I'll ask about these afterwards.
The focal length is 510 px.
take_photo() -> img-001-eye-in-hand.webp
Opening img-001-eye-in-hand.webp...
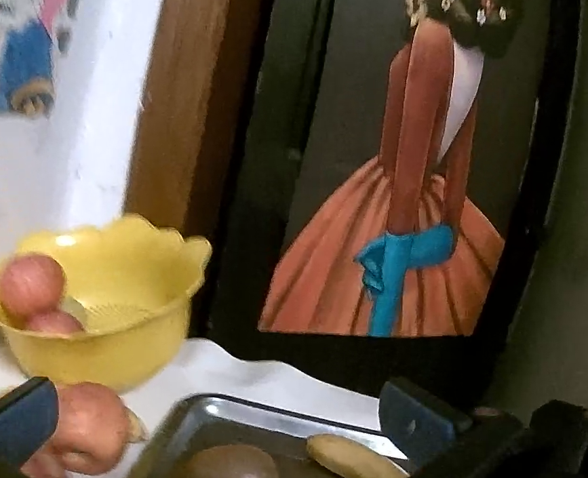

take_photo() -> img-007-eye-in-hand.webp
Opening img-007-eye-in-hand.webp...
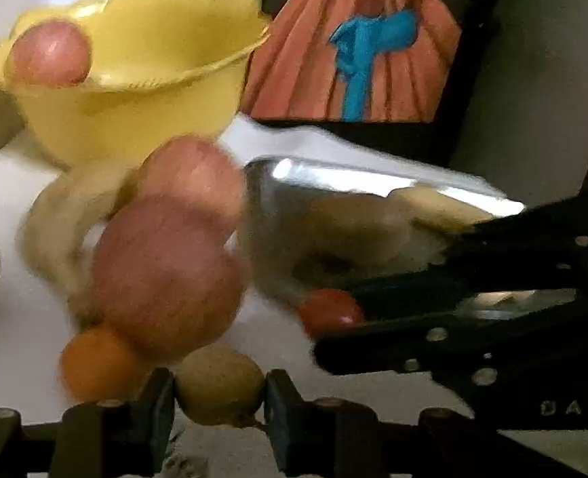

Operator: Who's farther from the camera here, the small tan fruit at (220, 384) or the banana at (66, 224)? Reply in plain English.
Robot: The banana is deeper.
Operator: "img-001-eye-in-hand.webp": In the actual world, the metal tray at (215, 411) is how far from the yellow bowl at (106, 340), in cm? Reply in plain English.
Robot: Just about 14.1 cm.
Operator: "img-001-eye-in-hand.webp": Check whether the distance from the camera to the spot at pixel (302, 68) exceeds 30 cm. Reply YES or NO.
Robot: YES
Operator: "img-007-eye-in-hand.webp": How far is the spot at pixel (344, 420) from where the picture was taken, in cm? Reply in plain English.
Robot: Depth: 9.7 cm.
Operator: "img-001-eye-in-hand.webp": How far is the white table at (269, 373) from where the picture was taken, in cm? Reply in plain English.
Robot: 54.4 cm, roughly.
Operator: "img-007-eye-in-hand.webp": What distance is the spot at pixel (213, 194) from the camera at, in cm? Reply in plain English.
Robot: That's 26.3 cm.
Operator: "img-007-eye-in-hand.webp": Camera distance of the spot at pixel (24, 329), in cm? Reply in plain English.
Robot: 20.2 cm from the camera.
